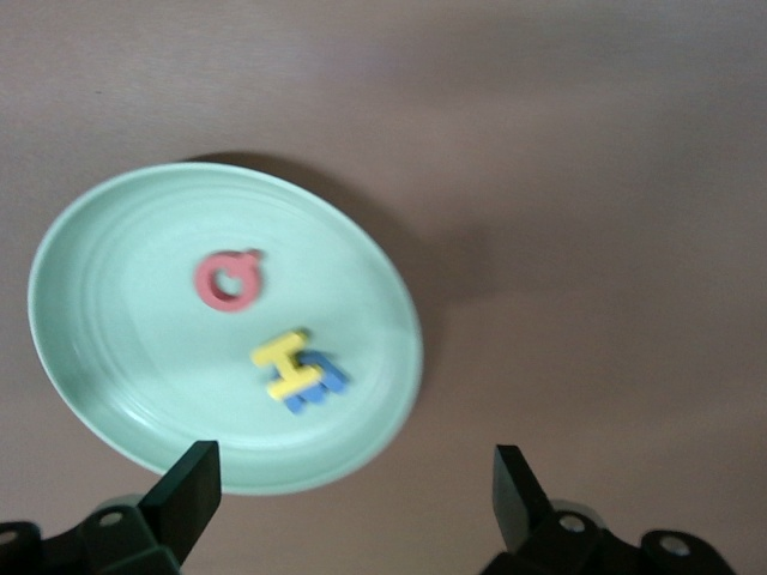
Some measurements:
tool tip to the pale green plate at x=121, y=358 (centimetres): 17.7
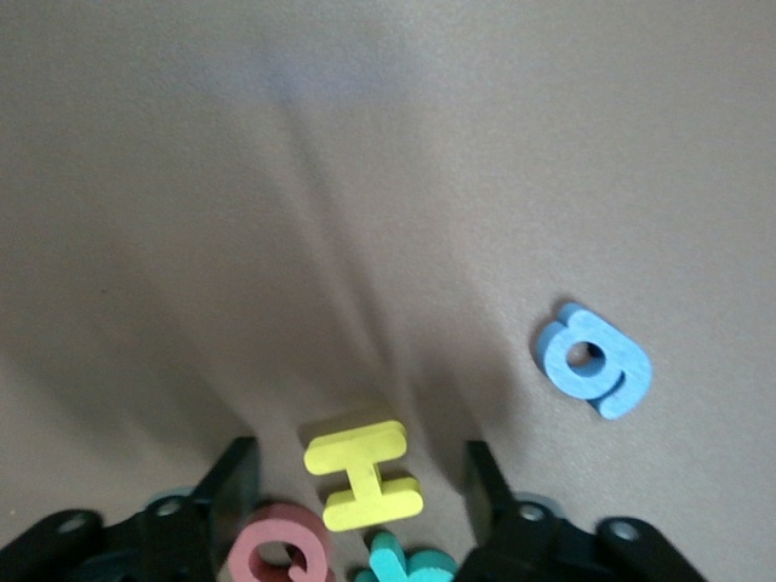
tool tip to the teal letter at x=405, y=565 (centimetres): 3.2
